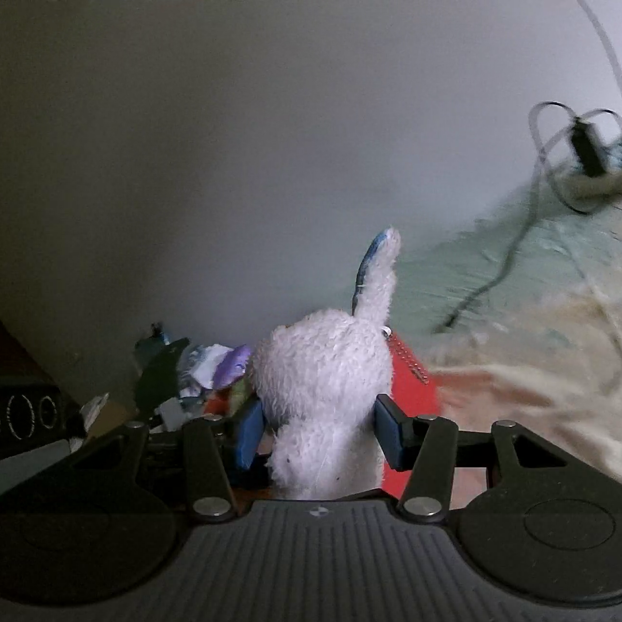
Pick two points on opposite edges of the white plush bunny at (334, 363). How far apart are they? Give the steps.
Real size ≈ 5.4 cm
Endpoints: (252, 358), (392, 367)
Apparent size = sqrt((392 - 252)^2 + (367 - 358)^2) = 140 px
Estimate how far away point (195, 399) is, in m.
0.817
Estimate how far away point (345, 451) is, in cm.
11.9
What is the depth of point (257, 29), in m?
0.471
